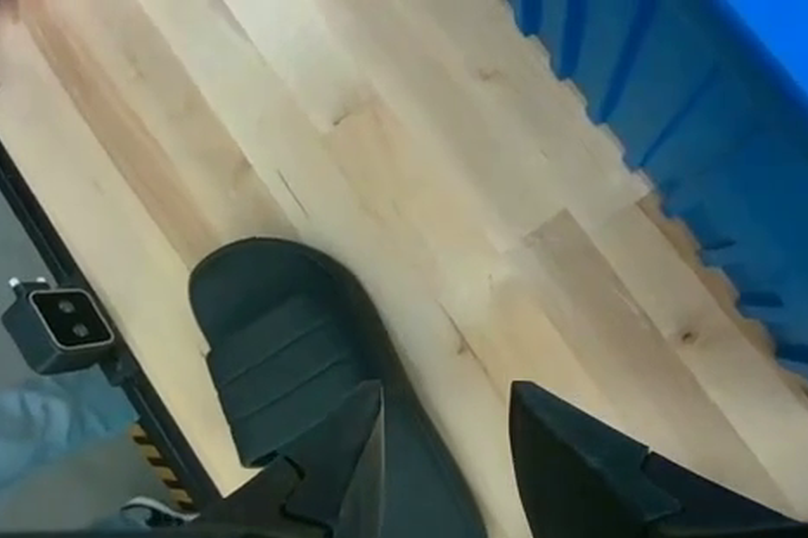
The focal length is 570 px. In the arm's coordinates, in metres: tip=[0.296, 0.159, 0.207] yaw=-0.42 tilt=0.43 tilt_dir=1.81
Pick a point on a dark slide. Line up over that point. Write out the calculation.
Dark slide: at (282, 308)
Where the gripper would land: (531, 334)
Gap right in the image ≈ -0.122 m
Gap up in the image ≈ 0.014 m
Image right, in the arm's axes = (cos(yaw), sin(yaw)) = (cos(-0.42), sin(-0.42)) = (0.913, -0.408)
Image up, in the arm's axes = (-sin(yaw), cos(yaw)) = (0.408, 0.913)
Move = gap right × image right + gap up × image up = -0.122 × (0.913, -0.408) + 0.014 × (0.408, 0.913) = (-0.106, 0.063) m
New position = tip + move = (0.296, 0.159) + (-0.106, 0.063) = (0.190, 0.222) m
Distance to move = √((-0.106)² + 0.063²) = 0.123 m
Lined up before the move (within 0.02 m)? 0.123 ≥ 0.02, so no
